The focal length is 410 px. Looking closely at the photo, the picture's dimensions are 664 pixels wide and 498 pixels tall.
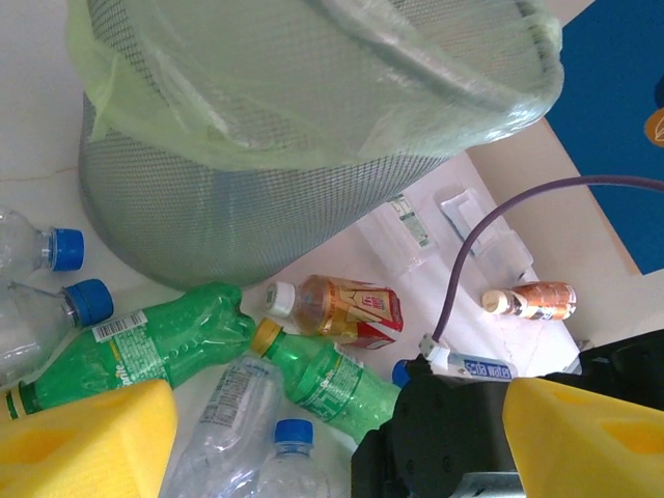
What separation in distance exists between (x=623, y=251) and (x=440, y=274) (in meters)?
0.349

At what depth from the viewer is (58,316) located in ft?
0.844

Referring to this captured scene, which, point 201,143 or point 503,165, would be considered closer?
point 201,143

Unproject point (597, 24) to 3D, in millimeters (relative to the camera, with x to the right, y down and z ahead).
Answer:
(413, -350, 630)

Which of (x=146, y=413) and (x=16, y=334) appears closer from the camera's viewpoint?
(x=146, y=413)

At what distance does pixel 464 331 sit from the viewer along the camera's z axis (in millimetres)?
534

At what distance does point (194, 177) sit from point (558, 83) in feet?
0.662

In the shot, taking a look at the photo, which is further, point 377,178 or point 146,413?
point 377,178

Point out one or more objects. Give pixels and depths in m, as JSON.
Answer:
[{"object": "large green bottle", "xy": [155, 348], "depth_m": 0.258}, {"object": "yellow cap", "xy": [266, 336], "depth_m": 0.330}, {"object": "white cap", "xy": [280, 299], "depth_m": 0.351}]

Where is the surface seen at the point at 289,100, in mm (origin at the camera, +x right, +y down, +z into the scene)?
(-15, -51, 141)

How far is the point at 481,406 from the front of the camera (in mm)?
168

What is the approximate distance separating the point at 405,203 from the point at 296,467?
11.90 inches

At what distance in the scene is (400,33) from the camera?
0.125 meters

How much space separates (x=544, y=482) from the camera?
0.078 meters

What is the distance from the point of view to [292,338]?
334 mm

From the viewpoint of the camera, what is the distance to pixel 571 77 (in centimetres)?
66.8

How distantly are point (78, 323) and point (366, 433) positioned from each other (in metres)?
0.224

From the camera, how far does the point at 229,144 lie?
0.169 meters
